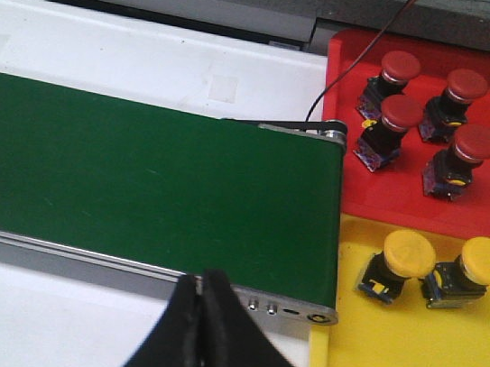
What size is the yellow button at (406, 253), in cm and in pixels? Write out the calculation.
Actual span ≈ 3.6 cm
Endpoints: (384, 253), (435, 253)
Span in the image = 435 - 384 = 51 px
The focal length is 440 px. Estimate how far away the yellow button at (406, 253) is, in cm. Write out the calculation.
Depth = focal length · actual span / span in the image = 440 · 3.6 / 51 = 31.1 cm
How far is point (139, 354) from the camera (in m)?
0.08
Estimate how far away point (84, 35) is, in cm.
54.8
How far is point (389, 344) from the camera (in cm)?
36.7
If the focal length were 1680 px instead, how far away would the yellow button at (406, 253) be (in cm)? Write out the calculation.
Depth = focal length · actual span / span in the image = 1680 · 3.6 / 51 = 118.6 cm
